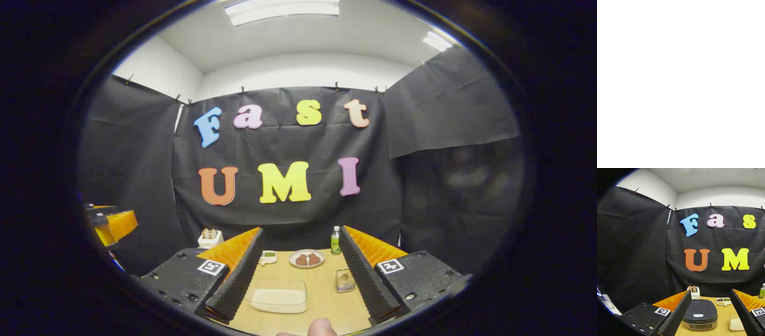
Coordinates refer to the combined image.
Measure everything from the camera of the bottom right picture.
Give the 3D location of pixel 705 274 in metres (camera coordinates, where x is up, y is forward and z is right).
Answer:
(-0.291, 0.907, 0.270)

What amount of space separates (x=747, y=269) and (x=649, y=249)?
1.13 metres

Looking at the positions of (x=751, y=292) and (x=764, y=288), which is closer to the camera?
(x=764, y=288)

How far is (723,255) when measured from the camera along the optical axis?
2.811 feet

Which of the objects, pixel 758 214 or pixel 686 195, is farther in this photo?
pixel 686 195

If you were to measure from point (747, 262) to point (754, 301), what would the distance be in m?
0.92

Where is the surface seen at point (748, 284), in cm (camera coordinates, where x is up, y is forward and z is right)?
(-44.5, 67.2, 73.0)

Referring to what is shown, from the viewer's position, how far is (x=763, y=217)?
0.64 m

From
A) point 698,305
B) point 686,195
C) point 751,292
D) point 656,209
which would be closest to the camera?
point 698,305

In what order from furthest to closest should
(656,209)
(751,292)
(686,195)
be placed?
(686,195) > (656,209) > (751,292)

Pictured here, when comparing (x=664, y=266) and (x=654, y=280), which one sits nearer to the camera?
(x=654, y=280)

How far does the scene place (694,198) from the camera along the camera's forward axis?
146.0 centimetres

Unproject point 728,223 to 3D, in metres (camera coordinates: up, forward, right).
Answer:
(0.392, 0.849, 0.528)

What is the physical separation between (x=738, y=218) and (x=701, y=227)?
18.97 inches

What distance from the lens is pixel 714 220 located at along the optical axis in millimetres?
923

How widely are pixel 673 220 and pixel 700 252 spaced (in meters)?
0.65

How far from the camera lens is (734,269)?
786 millimetres

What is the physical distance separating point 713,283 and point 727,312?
45.6 cm

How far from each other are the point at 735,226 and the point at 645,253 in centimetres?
107.4

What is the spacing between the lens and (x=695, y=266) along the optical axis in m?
0.97

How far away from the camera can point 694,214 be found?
104.0 cm

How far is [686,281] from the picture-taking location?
38.68 inches

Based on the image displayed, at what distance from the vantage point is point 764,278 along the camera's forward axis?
56.9cm
